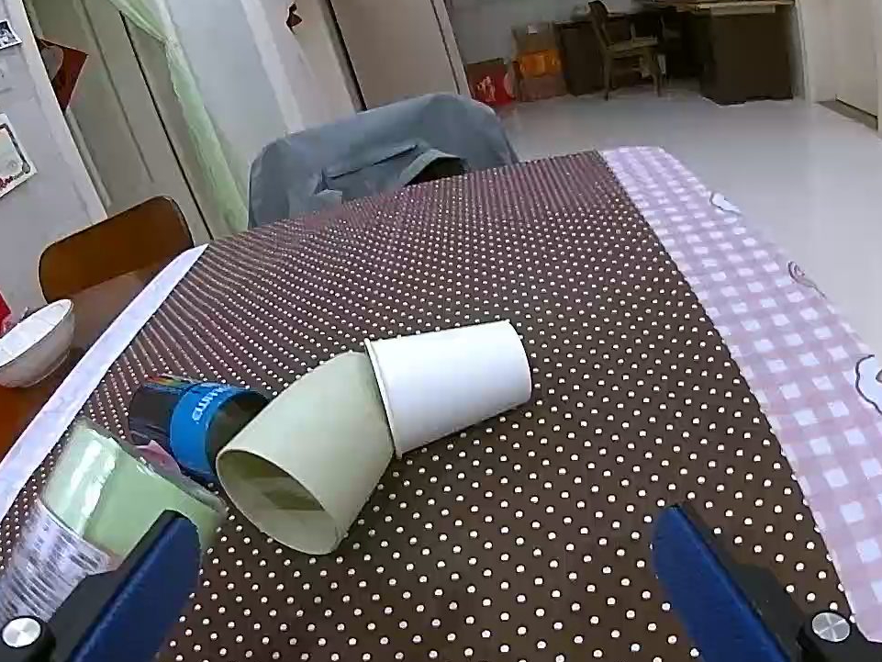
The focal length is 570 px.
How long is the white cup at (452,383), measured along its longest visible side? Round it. 3 in.
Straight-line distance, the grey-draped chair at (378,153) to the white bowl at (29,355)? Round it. 27 in.
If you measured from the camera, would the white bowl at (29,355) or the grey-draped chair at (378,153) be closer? The white bowl.
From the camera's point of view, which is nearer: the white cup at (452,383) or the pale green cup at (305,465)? The pale green cup.
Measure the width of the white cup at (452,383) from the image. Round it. 2 in.
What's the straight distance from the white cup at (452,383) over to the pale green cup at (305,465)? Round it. 4 in.
